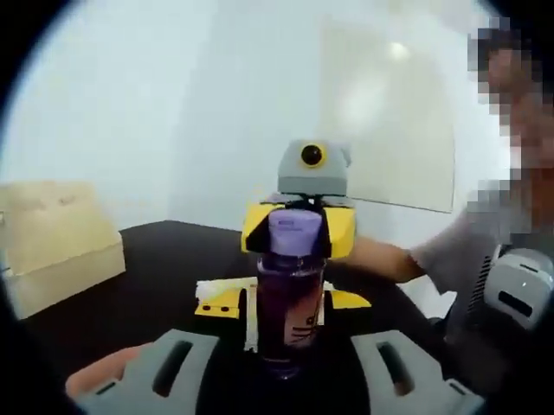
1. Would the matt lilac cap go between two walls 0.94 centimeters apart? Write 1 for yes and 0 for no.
0
